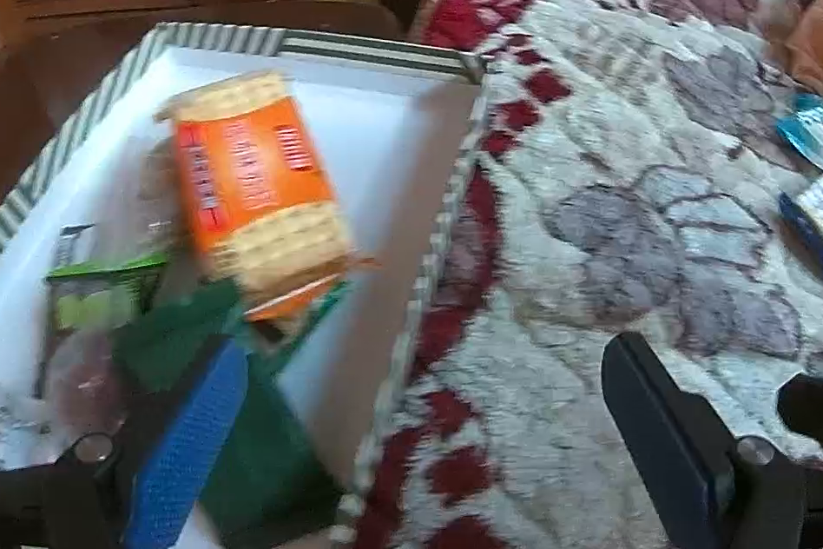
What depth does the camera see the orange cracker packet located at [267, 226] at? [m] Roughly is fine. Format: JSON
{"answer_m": 0.19}

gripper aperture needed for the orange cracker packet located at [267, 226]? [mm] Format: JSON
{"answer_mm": 57}

